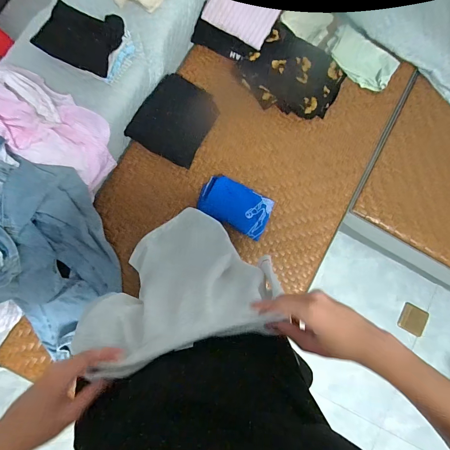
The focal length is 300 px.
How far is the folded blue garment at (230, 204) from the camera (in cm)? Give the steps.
Endpoints: (202, 188), (267, 222)
True span ≈ 21.8 cm
Span in pixels = √((267 - 202)² + (222 - 188)²) = 73 px
Depth = focal length · true span / span in pixels = 300 · 21.8 / 73 = 89.6 cm
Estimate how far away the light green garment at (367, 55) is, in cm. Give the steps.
Endpoints: (331, 39), (389, 80)
True span ≈ 23.2 cm
Span in pixels = √((389 - 331)² + (80 - 39)²) = 71 px
Depth = focal length · true span / span in pixels = 300 · 23.2 / 71 = 98.0 cm
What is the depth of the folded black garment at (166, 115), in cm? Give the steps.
Endpoints: (196, 85), (154, 153)
True span ≈ 23.8 cm
Span in pixels = √((196 - 154)² + (153 - 85)²) = 80 px
Depth = focal length · true span / span in pixels = 300 · 23.8 / 80 = 89.2 cm
